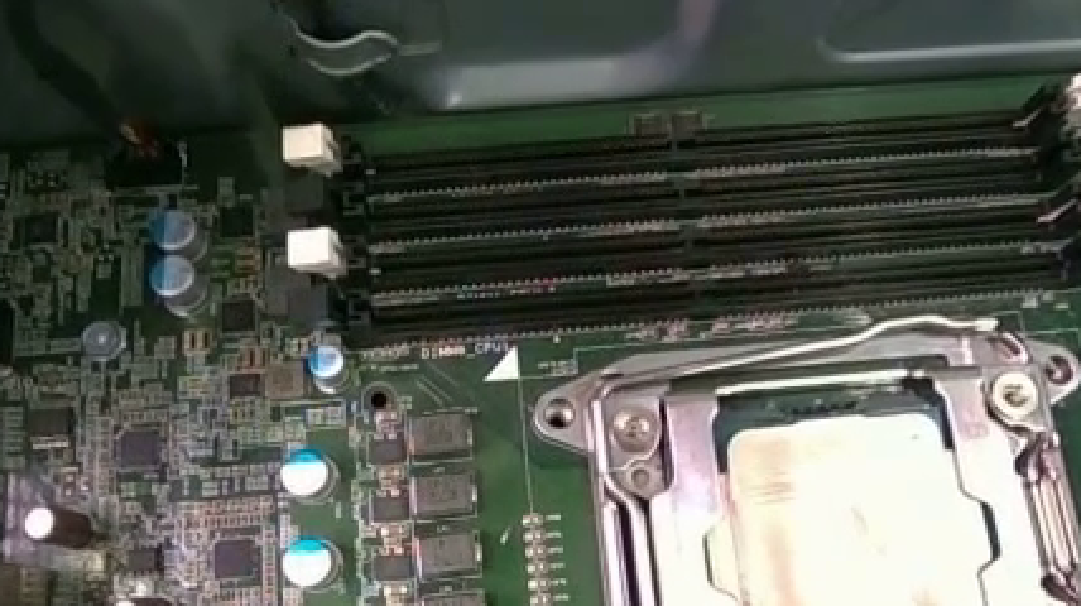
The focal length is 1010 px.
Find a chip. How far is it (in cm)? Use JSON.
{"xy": [438, 433], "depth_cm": 17.5}
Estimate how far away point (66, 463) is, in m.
0.176
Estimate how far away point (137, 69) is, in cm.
17.3
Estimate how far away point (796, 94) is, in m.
0.201
